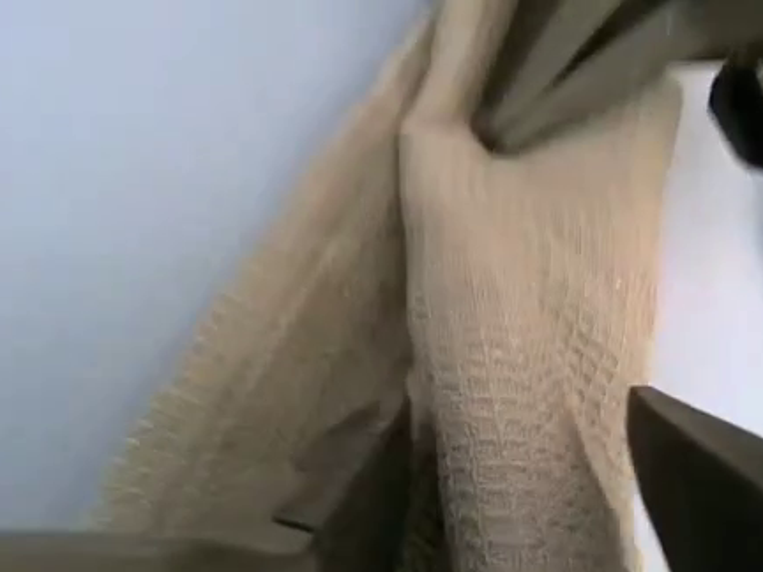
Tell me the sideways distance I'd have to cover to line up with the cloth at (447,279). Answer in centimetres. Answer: left by 1.5 centimetres
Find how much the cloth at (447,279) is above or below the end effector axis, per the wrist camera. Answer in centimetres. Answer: up by 2.3 centimetres
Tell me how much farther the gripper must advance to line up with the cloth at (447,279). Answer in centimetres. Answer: 2.1 centimetres
